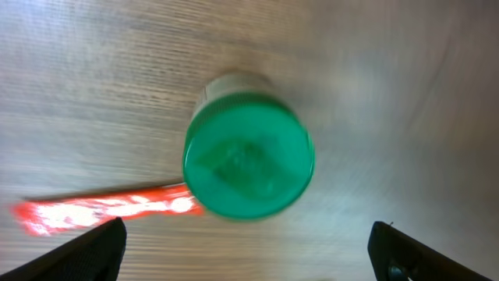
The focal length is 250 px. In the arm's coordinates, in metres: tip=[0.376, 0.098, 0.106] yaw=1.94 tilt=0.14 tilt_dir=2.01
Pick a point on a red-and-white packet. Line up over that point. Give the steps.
Red-and-white packet: pixel (47, 218)
Where the gripper would land: (227, 123)
Error right in the picture ≈ -0.159 m
Error up in the picture ≈ -0.082 m
Picture right, in the arm's axes = (cos(yaw), sin(yaw)) = (cos(1.94), sin(1.94)) = (-0.361, 0.933)
Picture up, in the arm's axes = (-sin(yaw), cos(yaw)) = (-0.933, -0.361)
Move = error right × picture right + error up × picture up = -0.159 × (-0.361, 0.933) + (-0.082) × (-0.933, -0.361) = (0.134, -0.119) m
Target = tip + move = (0.376, 0.098) + (0.134, -0.119) = (0.510, -0.021) m
Length of the move = √(0.134² + (-0.119)²) = 0.179 m
Lined up before the move (within 0.02 m)? 0.179 ≥ 0.02, so no
